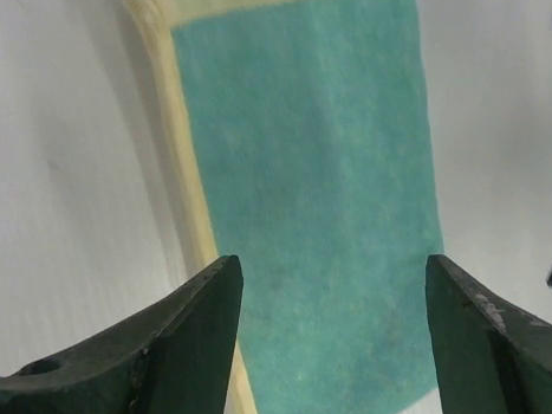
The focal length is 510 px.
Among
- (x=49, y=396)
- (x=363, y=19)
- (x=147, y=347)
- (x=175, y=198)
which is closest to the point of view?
(x=49, y=396)

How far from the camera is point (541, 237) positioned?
1.079 ft

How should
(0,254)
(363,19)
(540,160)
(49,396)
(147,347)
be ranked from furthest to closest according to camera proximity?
(540,160) → (363,19) → (0,254) → (147,347) → (49,396)

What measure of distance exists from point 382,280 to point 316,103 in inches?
3.76

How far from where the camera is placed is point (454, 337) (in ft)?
0.351

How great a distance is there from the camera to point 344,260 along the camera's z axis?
0.245 m

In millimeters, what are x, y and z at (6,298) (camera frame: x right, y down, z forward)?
(-98, 34, 201)

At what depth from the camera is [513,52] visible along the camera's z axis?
0.970 feet

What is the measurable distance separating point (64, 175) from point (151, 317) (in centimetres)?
12.2

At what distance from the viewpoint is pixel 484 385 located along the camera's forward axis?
0.086 meters

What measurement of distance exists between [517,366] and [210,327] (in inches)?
2.52

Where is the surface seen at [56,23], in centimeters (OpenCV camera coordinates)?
(-7.9, -6.7, 19.6)

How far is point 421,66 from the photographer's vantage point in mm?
265

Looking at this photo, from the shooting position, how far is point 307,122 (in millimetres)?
235

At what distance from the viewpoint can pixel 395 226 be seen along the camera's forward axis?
260 millimetres

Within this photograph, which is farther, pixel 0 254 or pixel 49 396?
pixel 0 254

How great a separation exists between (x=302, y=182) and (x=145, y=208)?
2.67 inches

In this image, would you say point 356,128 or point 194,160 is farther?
point 356,128

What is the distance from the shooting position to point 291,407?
24.6 centimetres

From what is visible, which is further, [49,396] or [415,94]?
[415,94]

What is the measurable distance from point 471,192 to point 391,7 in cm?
11.8

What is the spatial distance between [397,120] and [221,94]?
0.096 m

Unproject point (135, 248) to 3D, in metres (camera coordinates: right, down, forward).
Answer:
(-0.057, 0.017, 0.218)
